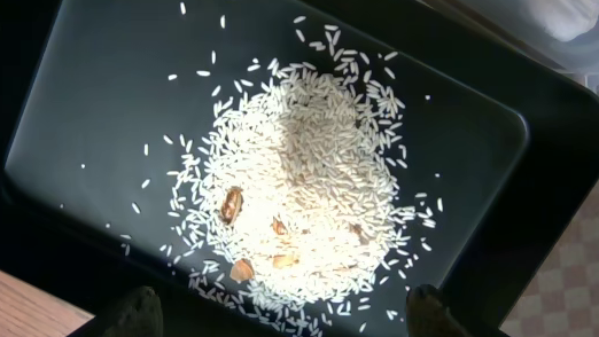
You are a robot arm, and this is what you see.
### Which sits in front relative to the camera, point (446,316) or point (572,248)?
point (446,316)

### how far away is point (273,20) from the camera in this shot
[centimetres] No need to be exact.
about 19 cm

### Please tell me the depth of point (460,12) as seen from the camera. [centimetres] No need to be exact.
about 19 cm

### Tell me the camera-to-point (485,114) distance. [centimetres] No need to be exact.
about 20 cm

